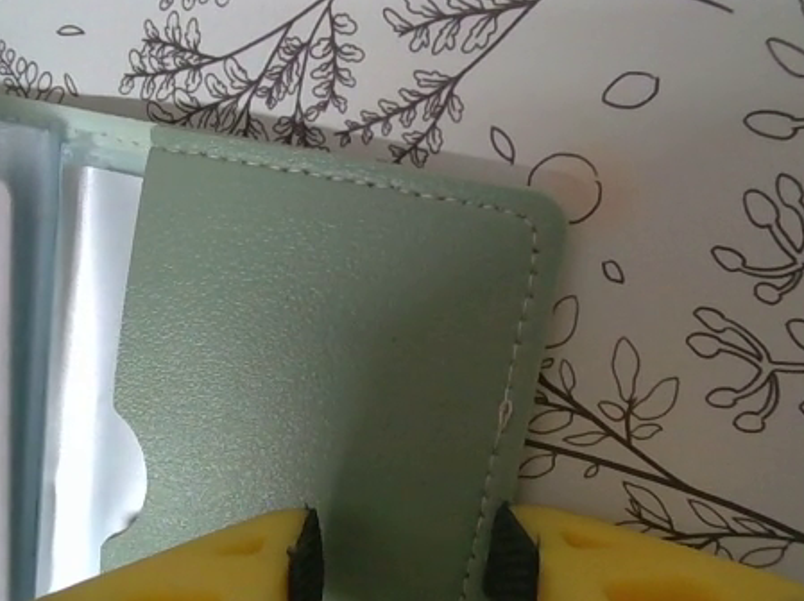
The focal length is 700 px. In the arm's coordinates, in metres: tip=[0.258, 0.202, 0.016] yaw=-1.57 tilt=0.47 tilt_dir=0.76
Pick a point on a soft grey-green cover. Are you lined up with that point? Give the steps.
Soft grey-green cover: at (332, 351)
Where the gripper would land: (417, 534)
Offset right in the image ≈ -0.011 m
Offset up in the image ≈ 0.024 m
Image right, in the arm's axes = (cos(yaw), sin(yaw)) = (cos(-1.57), sin(-1.57)) = (0.001, -1.000)
Image up, in the arm's axes = (-sin(yaw), cos(yaw)) = (1.000, 0.001)
Move = offset right * image right + offset up * image up = -0.011 * (0.001, -1.000) + 0.024 * (1.000, 0.001) = (0.024, 0.011) m
Target = tip + move = (0.258, 0.202) + (0.024, 0.011) = (0.282, 0.213) m
Length of the move = sqrt(0.024^2 + 0.011^2) = 0.026 m
Lined up (within 0.02 m)? 0.026 >= 0.02, so no
